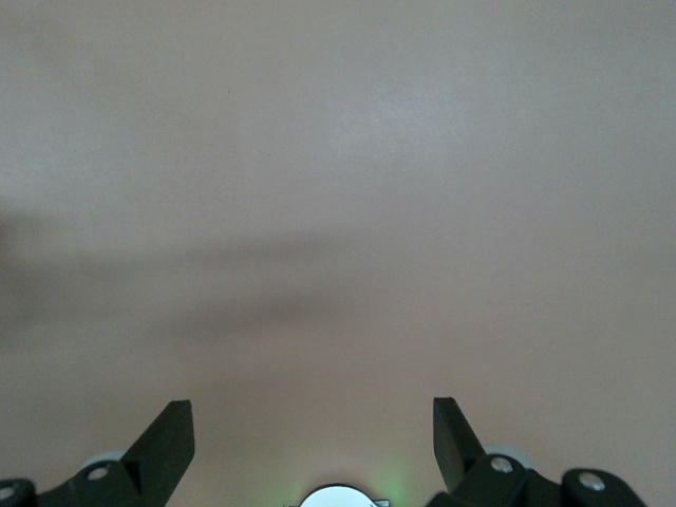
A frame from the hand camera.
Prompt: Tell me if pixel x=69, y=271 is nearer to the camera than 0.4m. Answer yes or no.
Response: No.

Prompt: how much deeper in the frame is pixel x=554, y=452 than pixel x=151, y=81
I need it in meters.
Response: 0.117m.

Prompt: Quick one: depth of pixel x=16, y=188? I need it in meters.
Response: 0.617m.

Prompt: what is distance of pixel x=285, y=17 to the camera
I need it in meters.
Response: 0.564m.

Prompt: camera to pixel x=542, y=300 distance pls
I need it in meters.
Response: 0.647m.

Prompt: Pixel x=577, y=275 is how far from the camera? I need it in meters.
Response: 0.637m.

